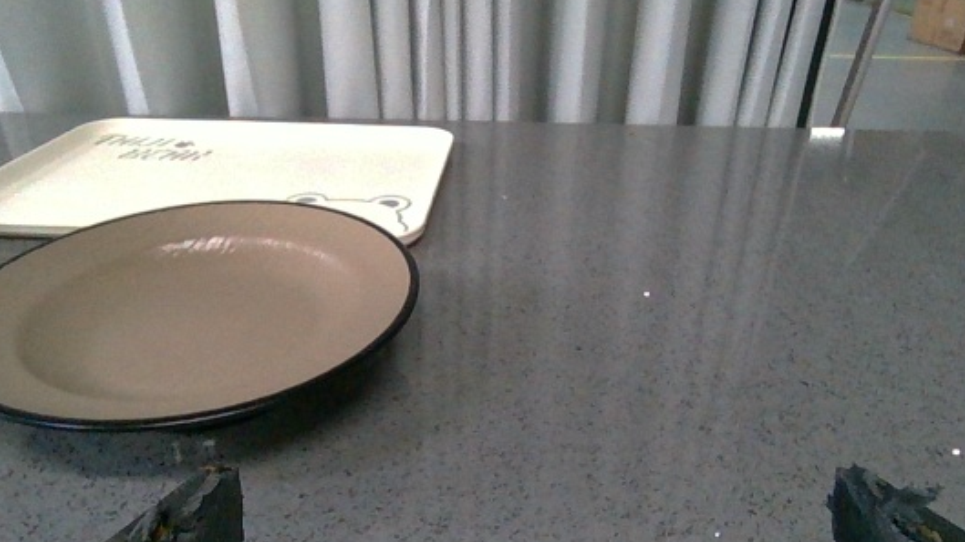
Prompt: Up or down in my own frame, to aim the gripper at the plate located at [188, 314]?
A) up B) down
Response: B)

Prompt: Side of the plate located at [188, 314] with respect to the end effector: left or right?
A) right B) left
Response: B)

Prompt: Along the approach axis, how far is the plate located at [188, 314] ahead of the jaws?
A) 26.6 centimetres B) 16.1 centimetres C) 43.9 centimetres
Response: A)

